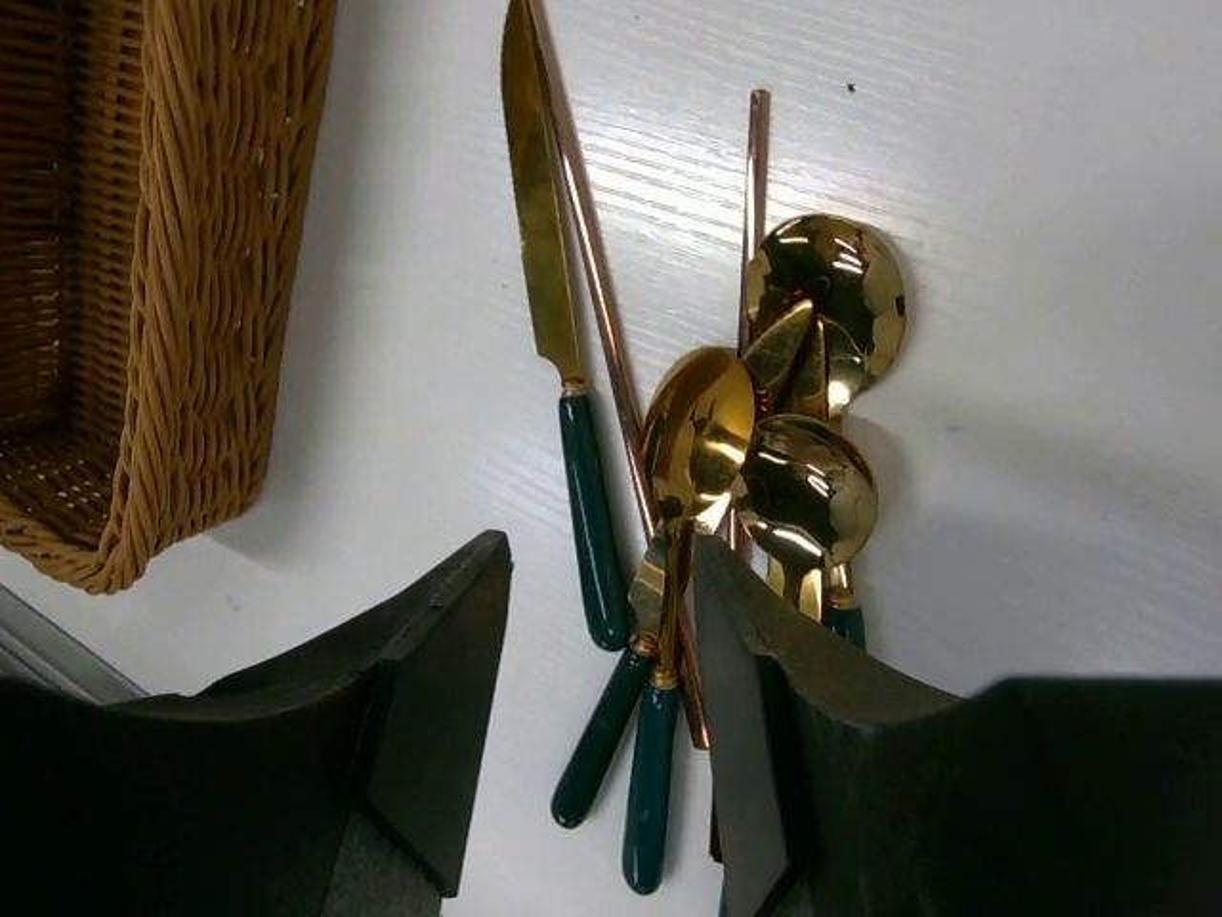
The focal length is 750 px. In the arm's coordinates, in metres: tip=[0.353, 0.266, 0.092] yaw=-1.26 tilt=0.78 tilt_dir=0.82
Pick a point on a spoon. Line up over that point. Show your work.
Spoon: at (804, 488)
Where the gripper would land: (712, 477)
Offset right in the picture ≈ 0.030 m
Offset up in the picture ≈ 0.004 m
Picture right, in the arm's axes = (cos(yaw), sin(yaw)) = (cos(-1.26), sin(-1.26)) = (0.306, -0.952)
Picture up, in the arm's axes = (-sin(yaw), cos(yaw)) = (0.952, 0.306)
Move = offset right * picture right + offset up * picture up = 0.030 * (0.306, -0.952) + 0.004 * (0.952, 0.306) = (0.013, -0.027) m
Target = tip + move = (0.353, 0.266) + (0.013, -0.027) = (0.366, 0.239) m
Length of the move = sqrt(0.013^2 + (-0.027)^2) = 0.030 m
Lined up already (within 0.02 m)? 0.030 >= 0.02, so no
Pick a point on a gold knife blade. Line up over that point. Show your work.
Gold knife blade: at (524, 90)
Where the gripper would land: (712, 477)
Offset right in the picture ≈ -0.060 m
Offset up in the picture ≈ 0.107 m
Picture right, in the arm's axes = (cos(yaw), sin(yaw)) = (cos(-1.26), sin(-1.26)) = (0.306, -0.952)
Picture up, in the arm's axes = (-sin(yaw), cos(yaw)) = (0.952, 0.306)
Move = offset right * picture right + offset up * picture up = -0.060 * (0.306, -0.952) + 0.107 * (0.952, 0.306) = (0.084, 0.090) m
Target = tip + move = (0.353, 0.266) + (0.084, 0.090) = (0.437, 0.356) m
Length of the move = sqrt(0.084^2 + 0.090^2) = 0.123 m
Lined up already (within 0.02 m)? 0.123 >= 0.02, so no
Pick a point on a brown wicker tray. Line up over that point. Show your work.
Brown wicker tray: at (159, 119)
Where the gripper would land: (712, 477)
Offset right in the picture ≈ -0.134 m
Offset up in the picture ≈ 0.096 m
Picture right, in the arm's axes = (cos(yaw), sin(yaw)) = (cos(-1.26), sin(-1.26)) = (0.306, -0.952)
Picture up, in the arm's axes = (-sin(yaw), cos(yaw)) = (0.952, 0.306)
Move = offset right * picture right + offset up * picture up = -0.134 * (0.306, -0.952) + 0.096 * (0.952, 0.306) = (0.050, 0.157) m
Target = tip + move = (0.353, 0.266) + (0.050, 0.157) = (0.403, 0.423) m
Length of the move = sqrt(0.050^2 + 0.157^2) = 0.165 m
Lined up already (within 0.02 m)? 0.165 >= 0.02, so no
